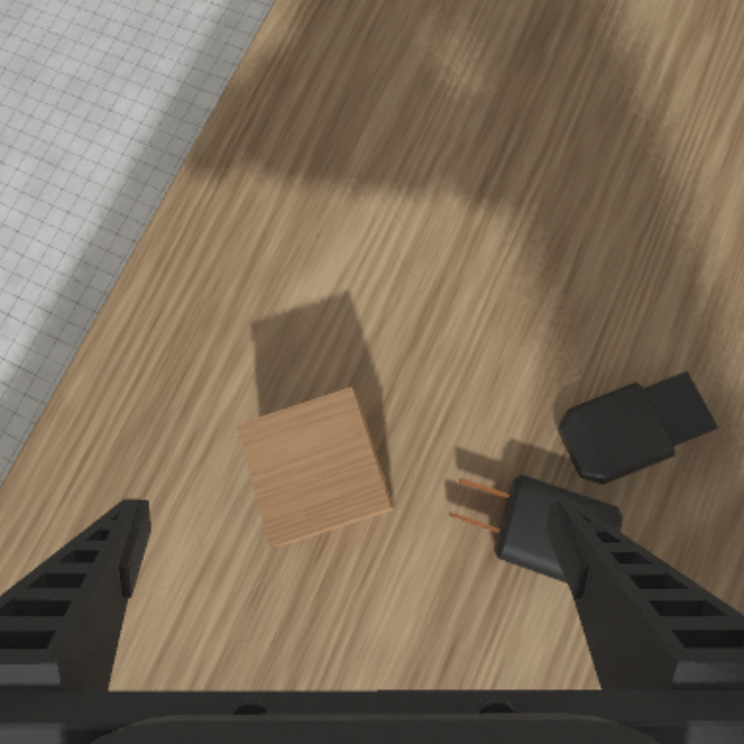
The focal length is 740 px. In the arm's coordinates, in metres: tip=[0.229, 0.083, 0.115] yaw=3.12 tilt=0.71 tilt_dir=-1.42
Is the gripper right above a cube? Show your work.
Cube: pixel (314, 467)
Going straight down, the gripper lands at: (378, 516)
Offset right in the picture ≈ -0.018 m
Offset up in the picture ≈ 0.016 m
Picture right, in the arm's axes = (cos(yaw), sin(yaw)) = (cos(3.12), sin(3.12)) = (-1.000, 0.022)
Picture up, in the arm's axes = (-sin(yaw), cos(yaw)) = (-0.022, -1.000)
Move = offset right · picture right + offset up · picture up = -0.018 · (-1.000, 0.022) + 0.016 · (-0.022, -1.000) = (0.018, -0.016) m
Goal = tip + move = (0.229, 0.083) + (0.018, -0.016) = (0.247, 0.067) m
Distance to move = √(0.018² + (-0.016)²) = 0.024 m
Lined up (within 0.02 m)? 0.024 ≥ 0.02, so no
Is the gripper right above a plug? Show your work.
Plug: pixel (529, 522)
Going straight down, the gripper lands at: (378, 516)
Offset right in the picture ≈ 0.054 m
Offset up in the picture ≈ -0.001 m
Picture right, in the arm's axes = (cos(yaw), sin(yaw)) = (cos(3.12), sin(3.12)) = (-1.000, 0.022)
Picture up, in the arm's axes = (-sin(yaw), cos(yaw)) = (-0.022, -1.000)
Move = offset right · picture right + offset up · picture up = 0.054 · (-1.000, 0.022) + (-0.001) · (-0.022, -1.000) = (-0.054, 0.002) m
Goal = tip + move = (0.229, 0.083) + (-0.054, 0.002) = (0.175, 0.085) m
Distance to move = √((-0.054)² + 0.002²) = 0.054 m
Lined up (within 0.02 m)? 0.054 ≥ 0.02, so no
